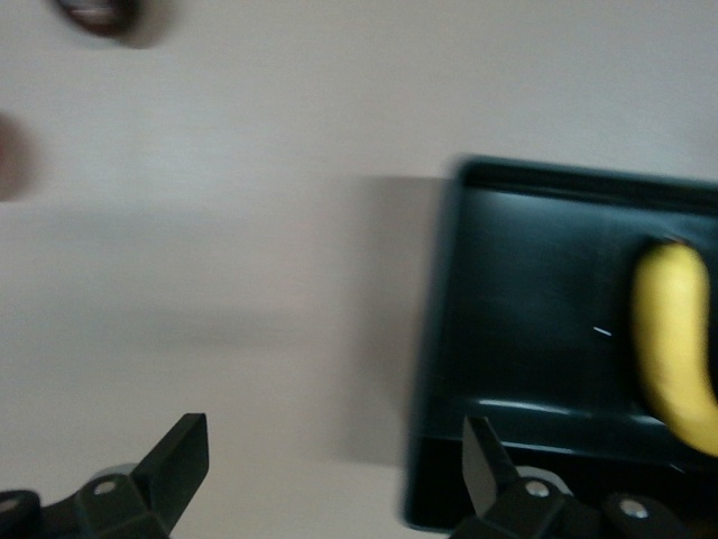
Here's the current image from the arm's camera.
Question: If you stood behind the camera looking the way it points, which hand would be on the side of the banana: left or right?
Answer: Right.

Question: From the wrist camera's view, which side of the banana faces away from the gripper: right or left?
Answer: Right.

Question: Which edge of the photo, right or left, is the tray near (527, 326) farther from?
Answer: Left.

